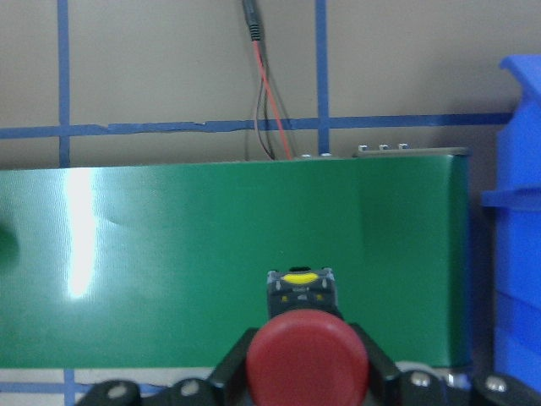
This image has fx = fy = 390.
Please compare the red cap at (306, 353) and point (211, 92) and say which is nearer to the camera.
A) the red cap at (306, 353)
B) point (211, 92)

A) the red cap at (306, 353)

Give me the depth of point (329, 363).
A) 12 cm
B) 19 cm

A) 12 cm

Need to know the nearer one: point (118, 283) or point (85, 73).
A) point (85, 73)
B) point (118, 283)

B) point (118, 283)

From the camera's point of view, is point (281, 130) more than 50 cm away?
A) No
B) Yes

A) No

What's the distance from my viewpoint to point (458, 59)?
A) 54 cm
B) 88 cm
C) 33 cm

C) 33 cm

How far does point (286, 137) lie from the point of view of this shot?
A) 34 cm
B) 74 cm

A) 34 cm

Determine the distance from point (281, 130) to the red cap at (306, 353).
A) 25 cm
B) 13 cm

A) 25 cm

